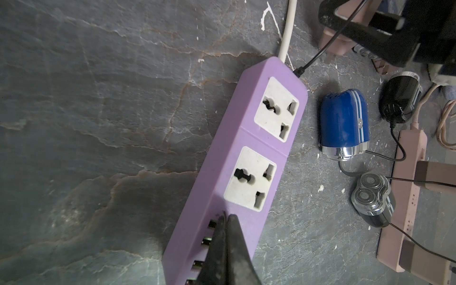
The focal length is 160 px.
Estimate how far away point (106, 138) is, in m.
0.094
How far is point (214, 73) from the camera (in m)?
0.124
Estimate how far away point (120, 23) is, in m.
0.095
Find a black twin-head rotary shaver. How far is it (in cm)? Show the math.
Location: (371, 199)
Edge pixels: (367, 222), (380, 174)
Size in pixels = sqrt((380 - 367)^2 + (222 - 174)^2) = 50 px
True size: about 6.5 cm
Depth = focal length * true size / size in pixels = 160 * 6.5 / 50 = 20.8 cm
